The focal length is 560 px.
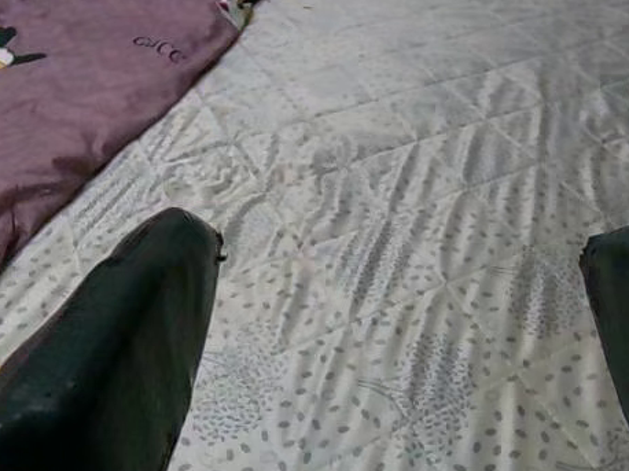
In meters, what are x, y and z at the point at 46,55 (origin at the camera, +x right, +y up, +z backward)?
(-0.358, 0.241, -0.770)

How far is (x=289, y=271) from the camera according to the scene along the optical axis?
0.520 meters

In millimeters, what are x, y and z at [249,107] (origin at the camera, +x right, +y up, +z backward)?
(-81, 158, -699)

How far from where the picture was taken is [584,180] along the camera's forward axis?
0.579 meters

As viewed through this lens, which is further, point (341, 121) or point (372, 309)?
point (341, 121)

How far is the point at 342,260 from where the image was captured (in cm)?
52.4

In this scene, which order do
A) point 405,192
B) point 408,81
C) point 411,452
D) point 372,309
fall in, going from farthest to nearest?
point 408,81, point 405,192, point 372,309, point 411,452

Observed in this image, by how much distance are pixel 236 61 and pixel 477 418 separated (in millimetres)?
571

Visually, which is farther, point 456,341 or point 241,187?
point 241,187

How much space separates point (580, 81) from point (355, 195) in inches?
14.35

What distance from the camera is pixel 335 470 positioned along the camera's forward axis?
397mm

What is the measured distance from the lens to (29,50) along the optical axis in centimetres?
78.3

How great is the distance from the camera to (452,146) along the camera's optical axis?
0.627 meters

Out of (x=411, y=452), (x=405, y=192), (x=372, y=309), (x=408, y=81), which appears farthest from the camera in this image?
(x=408, y=81)

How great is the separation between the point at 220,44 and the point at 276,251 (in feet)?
1.288

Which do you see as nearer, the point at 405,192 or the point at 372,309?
the point at 372,309

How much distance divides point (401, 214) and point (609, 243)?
46.9 cm

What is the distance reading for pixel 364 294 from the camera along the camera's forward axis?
0.497 meters

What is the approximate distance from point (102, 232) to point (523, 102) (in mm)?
510

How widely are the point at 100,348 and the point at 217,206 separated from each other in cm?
52.9

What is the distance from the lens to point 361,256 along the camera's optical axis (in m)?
0.527

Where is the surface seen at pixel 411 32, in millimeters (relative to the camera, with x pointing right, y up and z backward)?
(142, 298, -805)

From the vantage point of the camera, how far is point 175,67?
73.9cm
